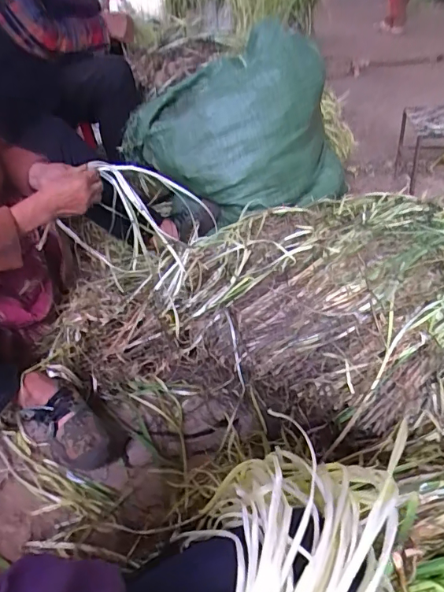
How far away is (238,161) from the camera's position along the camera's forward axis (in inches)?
42.72

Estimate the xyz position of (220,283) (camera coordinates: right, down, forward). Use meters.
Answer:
(-0.002, -0.027, 0.971)

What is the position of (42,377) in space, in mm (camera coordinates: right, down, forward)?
(-312, 141, 809)

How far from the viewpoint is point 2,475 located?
0.77 metres

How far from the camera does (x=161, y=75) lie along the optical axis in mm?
1708

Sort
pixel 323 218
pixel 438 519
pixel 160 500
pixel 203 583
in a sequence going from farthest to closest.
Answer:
pixel 323 218
pixel 160 500
pixel 438 519
pixel 203 583

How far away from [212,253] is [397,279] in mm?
384

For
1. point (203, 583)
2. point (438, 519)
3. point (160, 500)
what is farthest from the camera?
point (160, 500)

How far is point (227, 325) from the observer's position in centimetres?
84.5

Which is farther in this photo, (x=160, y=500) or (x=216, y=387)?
(x=216, y=387)

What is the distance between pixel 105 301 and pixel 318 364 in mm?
475

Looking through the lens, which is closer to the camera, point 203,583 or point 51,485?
point 203,583

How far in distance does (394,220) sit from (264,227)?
28.7 cm

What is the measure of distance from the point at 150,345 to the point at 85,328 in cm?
13.6

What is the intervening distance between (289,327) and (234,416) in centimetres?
18.6

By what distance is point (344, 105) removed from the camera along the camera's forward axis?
2304 mm

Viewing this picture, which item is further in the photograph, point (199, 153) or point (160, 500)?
point (199, 153)

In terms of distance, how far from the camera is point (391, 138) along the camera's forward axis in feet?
6.91

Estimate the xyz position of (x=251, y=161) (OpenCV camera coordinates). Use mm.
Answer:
(68, -309, 1076)

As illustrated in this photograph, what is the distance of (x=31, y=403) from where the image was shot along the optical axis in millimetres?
775

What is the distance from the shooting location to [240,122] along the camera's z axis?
1127 millimetres

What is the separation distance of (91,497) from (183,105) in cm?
80.3

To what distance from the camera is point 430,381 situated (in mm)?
789
